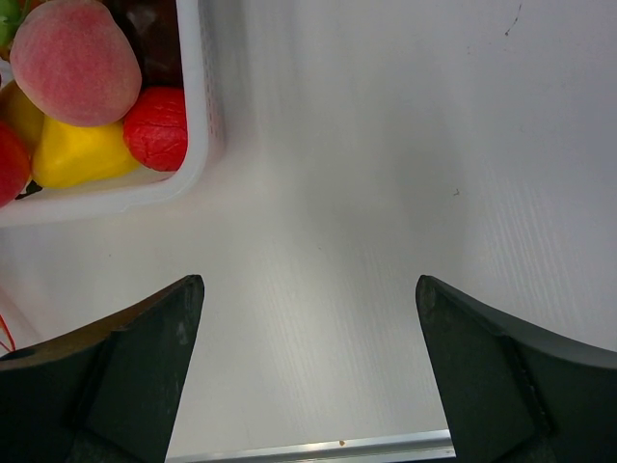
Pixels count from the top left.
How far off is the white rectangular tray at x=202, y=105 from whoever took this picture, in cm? 22.9
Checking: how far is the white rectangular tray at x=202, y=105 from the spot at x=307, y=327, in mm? 199
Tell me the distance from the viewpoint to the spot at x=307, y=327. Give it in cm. 33.1
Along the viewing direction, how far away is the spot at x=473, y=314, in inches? 4.0
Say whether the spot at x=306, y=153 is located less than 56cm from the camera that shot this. Yes.
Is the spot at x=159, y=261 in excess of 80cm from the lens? No.
